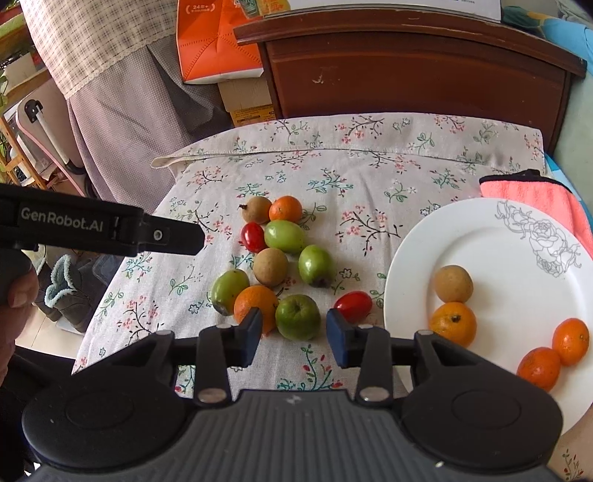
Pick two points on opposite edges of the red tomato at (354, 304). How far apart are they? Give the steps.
Real size: about 2.1 cm
Endpoints: (344, 294), (366, 316)
Size in the image = sqrt((366 - 344)^2 + (316 - 294)^2) = 31 px
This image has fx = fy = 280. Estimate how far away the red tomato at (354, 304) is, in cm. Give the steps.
Distance from the camera = focal length * real size / size in the image = 280 * 2.1 / 31 = 19.0 cm
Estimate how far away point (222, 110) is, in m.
0.53
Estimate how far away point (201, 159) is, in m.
0.38
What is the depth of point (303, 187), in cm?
28.7
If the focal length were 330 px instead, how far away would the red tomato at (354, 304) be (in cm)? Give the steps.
Distance from the camera = focal length * real size / size in the image = 330 * 2.1 / 31 = 22.4 cm
